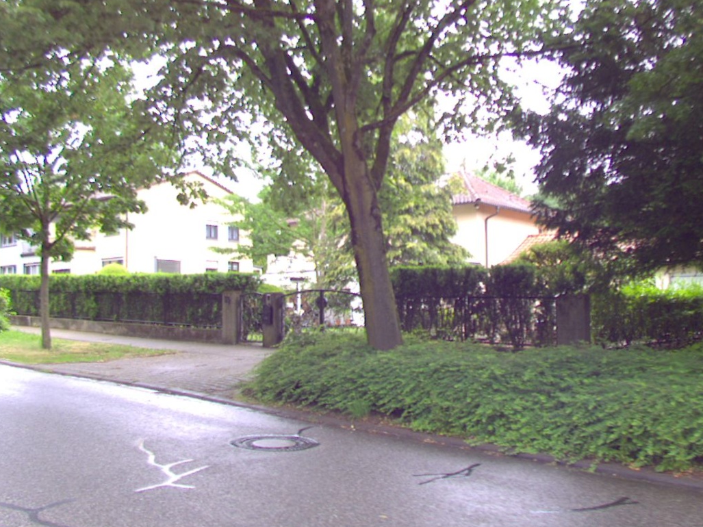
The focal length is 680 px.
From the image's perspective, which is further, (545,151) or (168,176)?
(168,176)

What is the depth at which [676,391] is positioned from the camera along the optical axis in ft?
20.9

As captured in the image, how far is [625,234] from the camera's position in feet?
41.5

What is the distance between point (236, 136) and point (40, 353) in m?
7.45

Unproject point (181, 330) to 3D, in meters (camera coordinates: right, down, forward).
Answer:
(-4.84, 1.85, 19.62)

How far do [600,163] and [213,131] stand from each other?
7684mm

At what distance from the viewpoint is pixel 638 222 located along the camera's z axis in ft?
39.6

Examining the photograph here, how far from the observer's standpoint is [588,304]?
1165 centimetres

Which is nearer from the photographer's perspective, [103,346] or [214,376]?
[214,376]

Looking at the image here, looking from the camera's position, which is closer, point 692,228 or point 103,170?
point 692,228

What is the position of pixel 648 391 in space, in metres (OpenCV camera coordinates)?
(2.90, 1.21, 6.55)

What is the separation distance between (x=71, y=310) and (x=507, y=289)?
56.5 feet

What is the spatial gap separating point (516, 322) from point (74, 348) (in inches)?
458

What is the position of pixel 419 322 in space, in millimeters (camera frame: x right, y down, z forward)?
(1437, 1191, 14262)

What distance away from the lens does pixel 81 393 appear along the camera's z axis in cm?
1054

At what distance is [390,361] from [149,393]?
14.1ft

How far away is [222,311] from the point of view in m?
18.6

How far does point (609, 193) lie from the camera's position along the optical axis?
12.1 m

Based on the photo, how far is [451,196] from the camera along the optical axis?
73.3 ft

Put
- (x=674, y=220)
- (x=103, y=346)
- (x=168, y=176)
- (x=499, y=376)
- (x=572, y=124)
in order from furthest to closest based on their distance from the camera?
(x=103, y=346) → (x=168, y=176) → (x=572, y=124) → (x=674, y=220) → (x=499, y=376)

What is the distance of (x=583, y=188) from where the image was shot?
41.2ft

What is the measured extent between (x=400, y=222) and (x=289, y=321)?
6.26 m

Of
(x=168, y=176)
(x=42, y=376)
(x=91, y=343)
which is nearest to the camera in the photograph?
(x=42, y=376)
